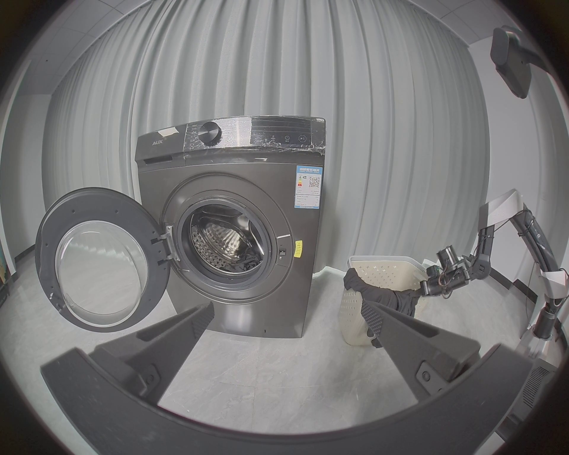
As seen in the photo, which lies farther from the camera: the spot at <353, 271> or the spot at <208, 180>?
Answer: The spot at <353, 271>.
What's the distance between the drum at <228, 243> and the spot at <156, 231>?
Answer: Approx. 9.9 inches.
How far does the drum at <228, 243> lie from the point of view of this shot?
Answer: Approx. 21.6 inches.
